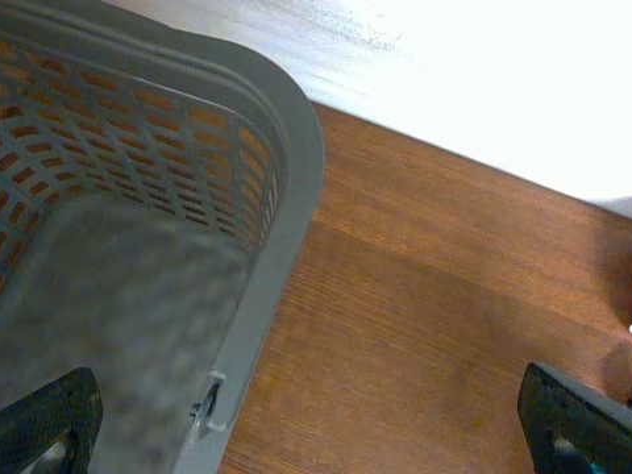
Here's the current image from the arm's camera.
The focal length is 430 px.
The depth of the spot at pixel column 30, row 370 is 0.400 m.
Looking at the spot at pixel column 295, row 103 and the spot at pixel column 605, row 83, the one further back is the spot at pixel column 605, row 83.
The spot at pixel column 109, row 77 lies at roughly 0.257 m from the camera.
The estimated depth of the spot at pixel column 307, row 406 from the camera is 0.434 m.
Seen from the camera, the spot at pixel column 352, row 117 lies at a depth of 0.539 m.
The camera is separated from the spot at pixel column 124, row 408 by 0.398 m.
